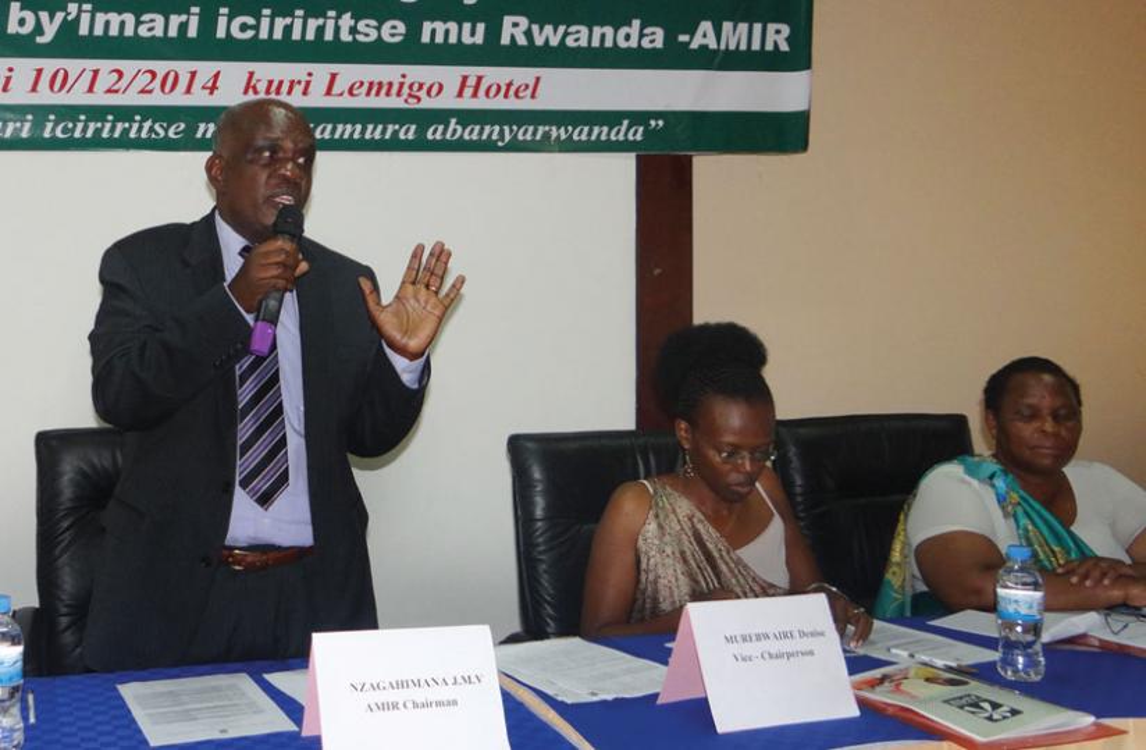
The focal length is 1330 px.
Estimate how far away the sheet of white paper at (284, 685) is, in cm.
189.3
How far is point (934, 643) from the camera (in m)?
2.211
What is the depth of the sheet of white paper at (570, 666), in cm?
201.4
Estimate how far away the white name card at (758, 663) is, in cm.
179.7
